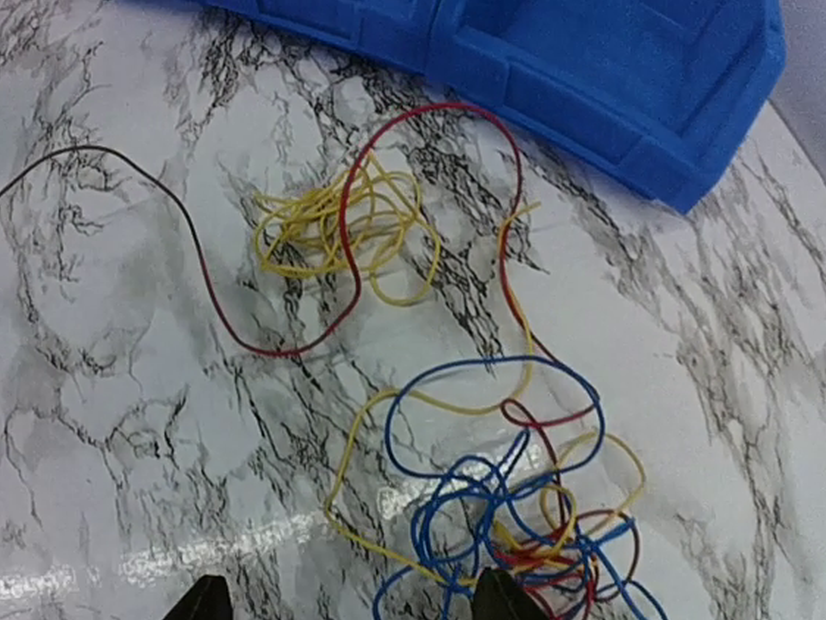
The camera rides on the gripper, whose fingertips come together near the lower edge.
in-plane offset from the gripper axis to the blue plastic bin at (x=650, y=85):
Right: 19.8 cm and up: 12.4 cm.
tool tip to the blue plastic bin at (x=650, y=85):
34.1 cm.
